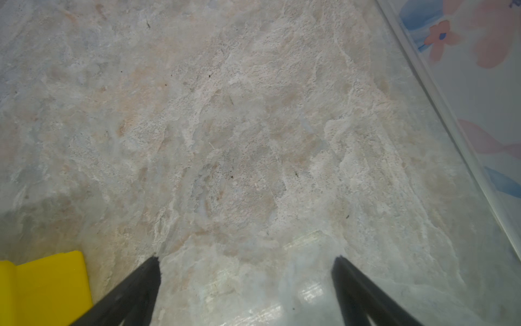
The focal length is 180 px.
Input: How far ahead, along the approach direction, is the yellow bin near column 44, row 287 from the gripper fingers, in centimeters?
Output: Along where the gripper points, the separation between its tips and the yellow bin near column 44, row 287 is 3.6 cm.
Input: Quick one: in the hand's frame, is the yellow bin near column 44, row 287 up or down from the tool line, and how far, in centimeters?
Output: In the tool frame, the vertical correction needed to align with the yellow bin near column 44, row 287 is 7.5 cm down.
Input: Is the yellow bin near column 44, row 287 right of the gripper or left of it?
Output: Measured against the claw, the yellow bin near column 44, row 287 lies left.
